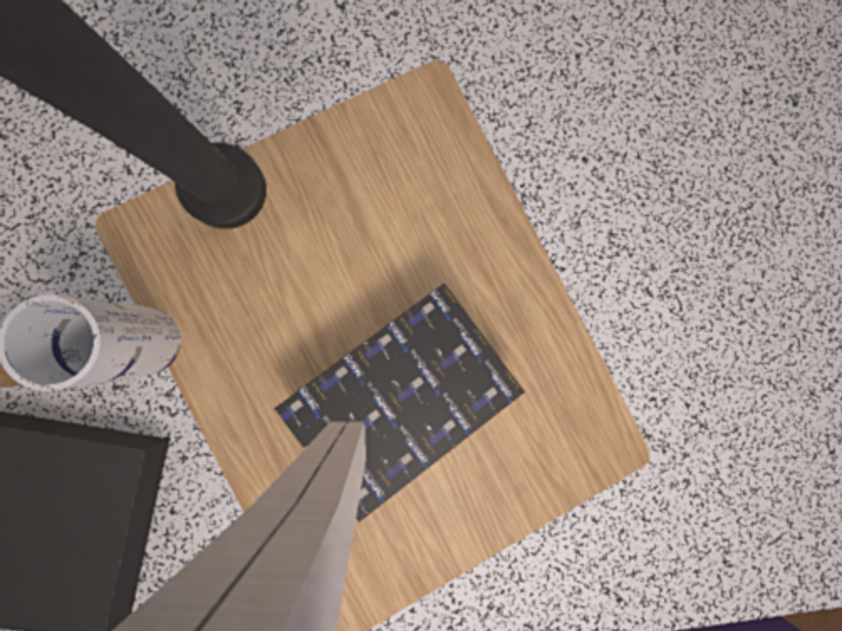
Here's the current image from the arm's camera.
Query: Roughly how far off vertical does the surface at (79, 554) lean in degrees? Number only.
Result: 90
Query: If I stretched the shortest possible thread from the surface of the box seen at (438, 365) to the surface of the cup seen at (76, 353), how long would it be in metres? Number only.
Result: 0.130
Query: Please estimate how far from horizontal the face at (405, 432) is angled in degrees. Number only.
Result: 0
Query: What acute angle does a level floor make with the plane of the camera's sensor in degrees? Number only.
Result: 5
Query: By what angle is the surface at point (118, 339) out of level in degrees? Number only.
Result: 90
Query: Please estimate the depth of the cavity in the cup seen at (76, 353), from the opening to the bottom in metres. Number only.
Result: 0.112
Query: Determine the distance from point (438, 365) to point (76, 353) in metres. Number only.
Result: 0.341
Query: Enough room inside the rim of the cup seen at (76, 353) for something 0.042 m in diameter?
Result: Yes.
